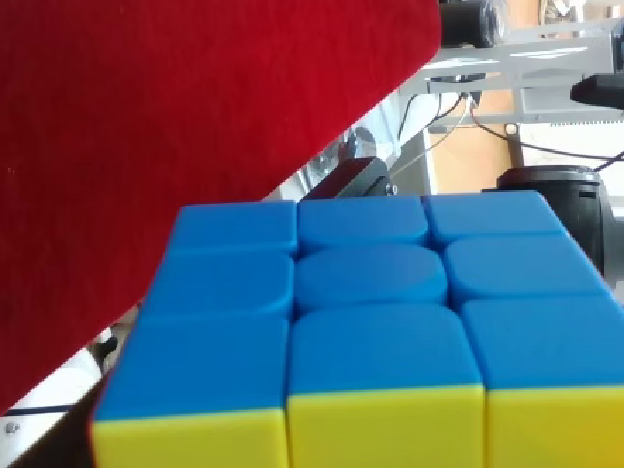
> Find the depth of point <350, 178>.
It's 61.1 cm away.
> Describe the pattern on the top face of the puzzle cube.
It is a three-by-three grid of plain squares, all the same blue.
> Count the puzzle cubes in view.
There is one puzzle cube in view.
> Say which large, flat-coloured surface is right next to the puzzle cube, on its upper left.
A large dark red surface is next to the cube on its upper left.
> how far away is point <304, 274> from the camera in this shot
It's 9.6 cm away.
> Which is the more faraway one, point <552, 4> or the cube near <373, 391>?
Point <552, 4>, by depth.
